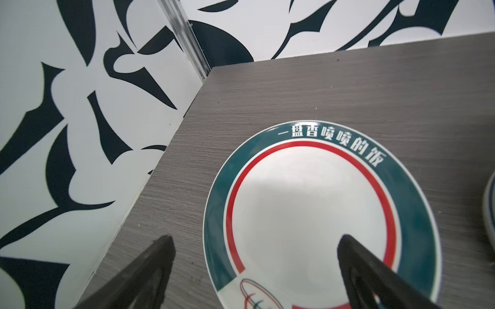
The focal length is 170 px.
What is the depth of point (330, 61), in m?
0.353
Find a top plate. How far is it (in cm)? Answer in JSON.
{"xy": [310, 183], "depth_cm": 19.3}
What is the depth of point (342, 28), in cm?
36.3
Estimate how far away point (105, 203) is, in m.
0.306
